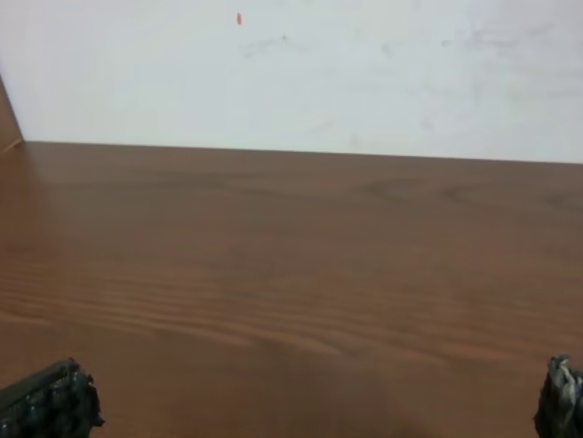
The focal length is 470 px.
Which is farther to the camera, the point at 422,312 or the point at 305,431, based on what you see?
the point at 422,312

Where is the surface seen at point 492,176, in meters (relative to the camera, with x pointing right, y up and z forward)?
(0.241, 0.050, 0.543)

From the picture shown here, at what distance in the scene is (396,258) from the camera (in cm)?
41.1

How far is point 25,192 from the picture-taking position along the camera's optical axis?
0.568 meters

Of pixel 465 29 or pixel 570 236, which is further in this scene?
pixel 465 29

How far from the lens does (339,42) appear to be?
554mm

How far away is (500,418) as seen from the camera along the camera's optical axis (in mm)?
265

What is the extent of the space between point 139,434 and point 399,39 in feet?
1.566

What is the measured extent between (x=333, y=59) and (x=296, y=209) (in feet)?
0.658

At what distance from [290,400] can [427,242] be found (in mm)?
212

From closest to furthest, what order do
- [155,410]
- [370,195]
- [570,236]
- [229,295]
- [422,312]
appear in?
1. [155,410]
2. [422,312]
3. [229,295]
4. [570,236]
5. [370,195]

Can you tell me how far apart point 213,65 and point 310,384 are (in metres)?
0.443

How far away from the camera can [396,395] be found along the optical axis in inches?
11.20

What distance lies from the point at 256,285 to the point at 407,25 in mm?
351

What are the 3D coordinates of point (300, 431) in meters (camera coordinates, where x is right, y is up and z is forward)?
(0.006, -0.125, 0.269)

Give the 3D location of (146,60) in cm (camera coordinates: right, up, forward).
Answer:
(-18.7, 20.4, 61.8)

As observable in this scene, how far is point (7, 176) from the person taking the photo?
61.2 centimetres

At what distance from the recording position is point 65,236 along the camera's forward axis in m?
0.475

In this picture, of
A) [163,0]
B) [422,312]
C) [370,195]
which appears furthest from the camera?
[163,0]

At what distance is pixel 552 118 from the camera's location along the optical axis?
1.775 feet

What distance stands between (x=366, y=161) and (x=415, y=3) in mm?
190

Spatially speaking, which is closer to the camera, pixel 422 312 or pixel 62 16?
pixel 422 312

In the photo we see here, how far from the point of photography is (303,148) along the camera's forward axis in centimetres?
62.9
